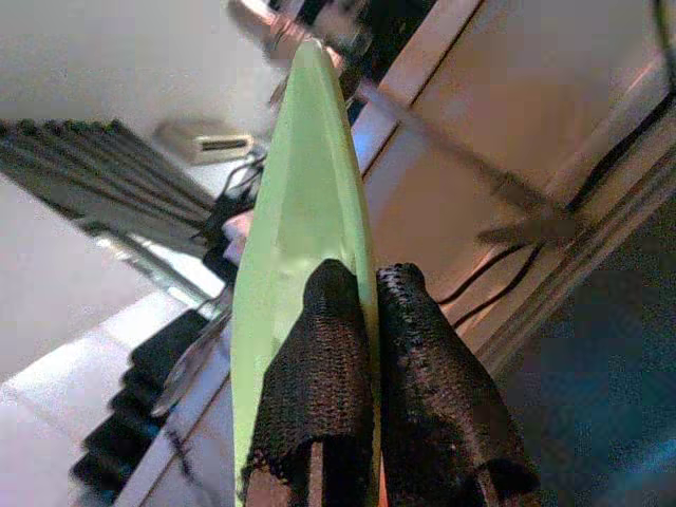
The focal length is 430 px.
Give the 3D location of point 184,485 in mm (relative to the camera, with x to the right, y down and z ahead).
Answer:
(-227, 350, 635)

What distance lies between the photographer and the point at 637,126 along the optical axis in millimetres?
382

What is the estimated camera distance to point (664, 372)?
339 millimetres

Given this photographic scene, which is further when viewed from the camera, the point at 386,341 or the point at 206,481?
the point at 206,481

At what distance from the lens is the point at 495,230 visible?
0.38 metres

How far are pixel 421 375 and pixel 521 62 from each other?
0.42 metres

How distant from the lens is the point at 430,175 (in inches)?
16.95

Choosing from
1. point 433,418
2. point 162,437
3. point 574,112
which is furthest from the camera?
point 162,437

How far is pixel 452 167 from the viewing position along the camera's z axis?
42.5cm

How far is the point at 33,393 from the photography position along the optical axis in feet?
2.96

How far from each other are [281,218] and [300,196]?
0.03 m

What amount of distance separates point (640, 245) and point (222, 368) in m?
0.47

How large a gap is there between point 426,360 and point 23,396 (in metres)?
1.10

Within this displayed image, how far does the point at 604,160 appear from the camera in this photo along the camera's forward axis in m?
0.40

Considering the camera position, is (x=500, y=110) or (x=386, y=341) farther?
(x=500, y=110)

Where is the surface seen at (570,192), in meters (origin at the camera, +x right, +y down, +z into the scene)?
(0.228, -0.056, 0.410)

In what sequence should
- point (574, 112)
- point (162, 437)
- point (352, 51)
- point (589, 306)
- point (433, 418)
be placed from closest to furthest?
1. point (433, 418)
2. point (352, 51)
3. point (589, 306)
4. point (574, 112)
5. point (162, 437)

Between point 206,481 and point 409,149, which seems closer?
point 409,149

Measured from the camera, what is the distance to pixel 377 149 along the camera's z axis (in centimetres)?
42.9

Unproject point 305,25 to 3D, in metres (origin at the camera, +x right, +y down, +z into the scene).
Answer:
(-0.016, -0.114, 0.215)

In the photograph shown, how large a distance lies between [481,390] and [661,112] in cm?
43.2

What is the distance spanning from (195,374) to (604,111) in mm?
543

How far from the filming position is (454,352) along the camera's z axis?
0.218 feet
